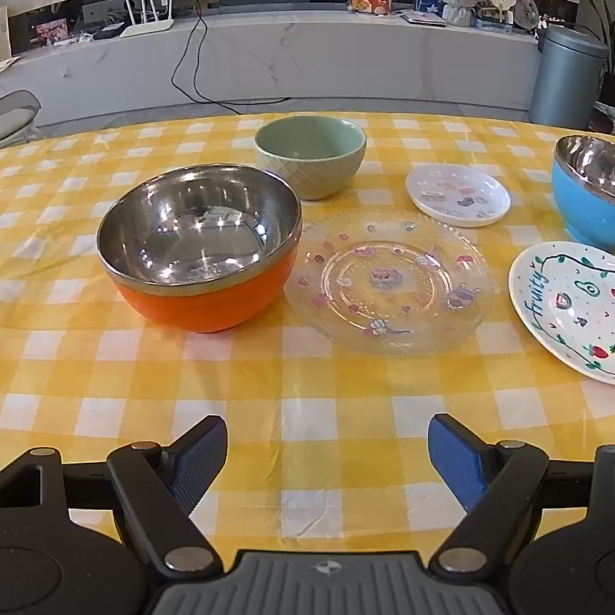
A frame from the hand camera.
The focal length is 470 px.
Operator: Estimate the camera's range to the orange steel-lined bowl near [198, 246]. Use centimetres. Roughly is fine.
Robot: Roughly 30 cm.
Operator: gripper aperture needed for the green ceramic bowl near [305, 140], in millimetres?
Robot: Roughly 89 mm.
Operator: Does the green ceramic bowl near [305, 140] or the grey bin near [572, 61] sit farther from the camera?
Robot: The grey bin.
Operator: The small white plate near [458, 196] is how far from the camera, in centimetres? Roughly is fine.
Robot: Roughly 42 cm.
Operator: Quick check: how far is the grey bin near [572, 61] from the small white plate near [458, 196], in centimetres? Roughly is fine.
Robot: Roughly 140 cm.
